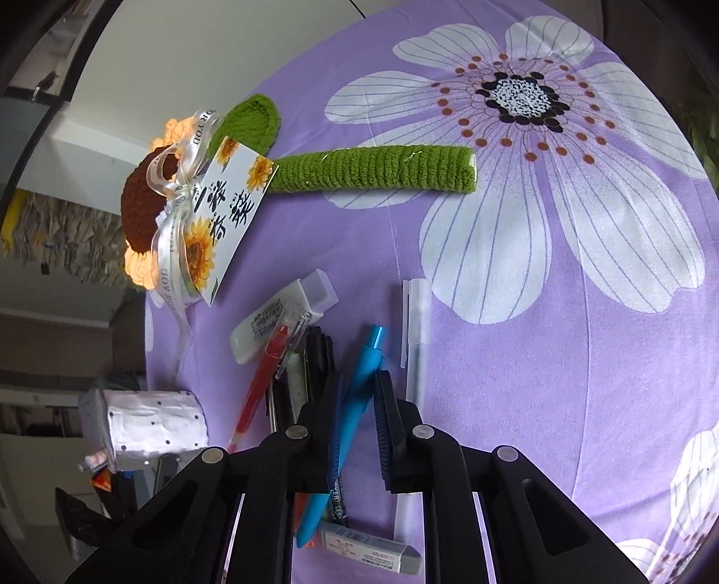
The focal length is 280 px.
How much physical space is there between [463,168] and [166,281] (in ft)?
0.695

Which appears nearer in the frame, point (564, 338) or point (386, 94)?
point (564, 338)

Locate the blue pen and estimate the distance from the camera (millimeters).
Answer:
[354, 413], 121 millimeters

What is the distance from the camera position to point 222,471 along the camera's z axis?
0.196 feet

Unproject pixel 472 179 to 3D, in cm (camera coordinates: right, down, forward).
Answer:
(4.9, -5.4, 10.1)

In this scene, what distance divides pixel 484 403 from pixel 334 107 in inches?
8.42

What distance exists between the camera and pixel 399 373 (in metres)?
0.125

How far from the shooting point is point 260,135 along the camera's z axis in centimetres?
19.5

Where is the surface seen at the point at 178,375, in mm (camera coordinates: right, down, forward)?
(-188, 71, 242)

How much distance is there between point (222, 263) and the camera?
0.170 m

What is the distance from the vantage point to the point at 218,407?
196mm

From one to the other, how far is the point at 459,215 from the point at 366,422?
4.33 inches

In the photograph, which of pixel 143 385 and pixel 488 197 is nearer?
pixel 488 197

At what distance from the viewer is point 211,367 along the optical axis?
0.205 metres

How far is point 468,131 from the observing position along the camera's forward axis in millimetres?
117

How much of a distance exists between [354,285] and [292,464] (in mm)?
95

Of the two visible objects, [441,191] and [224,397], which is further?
[224,397]

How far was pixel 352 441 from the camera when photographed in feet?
0.435
